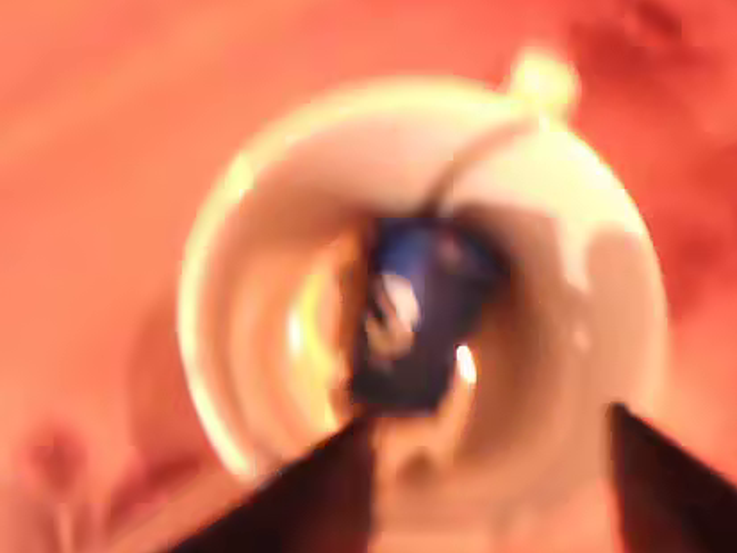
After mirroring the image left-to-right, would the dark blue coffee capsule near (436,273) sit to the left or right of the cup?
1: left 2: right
2
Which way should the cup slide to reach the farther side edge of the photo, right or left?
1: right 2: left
2
